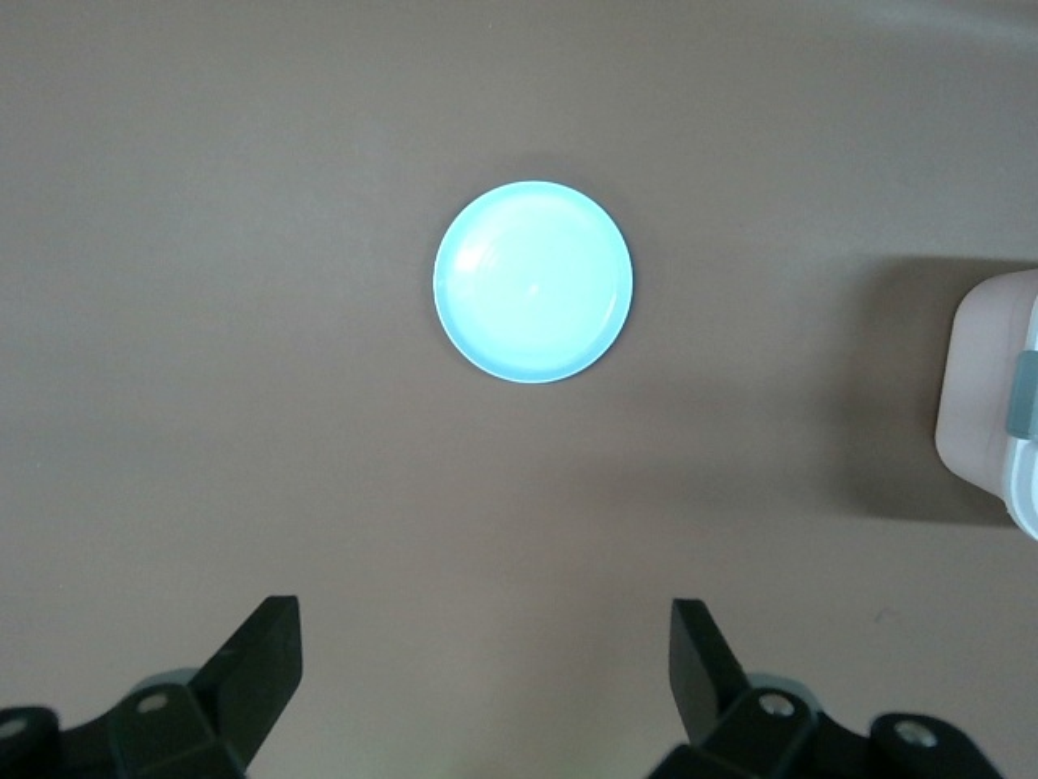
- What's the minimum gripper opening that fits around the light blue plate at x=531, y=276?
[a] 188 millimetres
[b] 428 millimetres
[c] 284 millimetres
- [a]
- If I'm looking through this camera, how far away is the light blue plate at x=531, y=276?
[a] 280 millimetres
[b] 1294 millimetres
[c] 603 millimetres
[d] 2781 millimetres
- [c]
